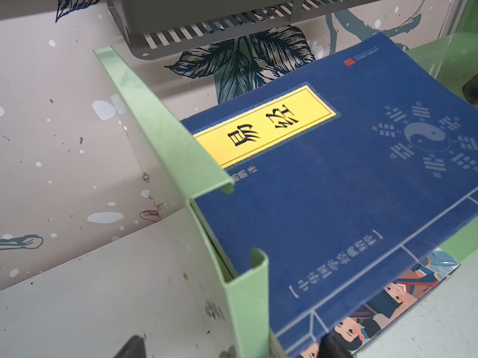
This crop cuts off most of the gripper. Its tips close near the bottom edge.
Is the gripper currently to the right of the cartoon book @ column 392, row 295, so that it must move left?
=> no
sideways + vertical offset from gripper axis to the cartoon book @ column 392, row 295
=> 159 mm right, 102 mm down.
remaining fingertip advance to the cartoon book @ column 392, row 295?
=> 119 mm forward.
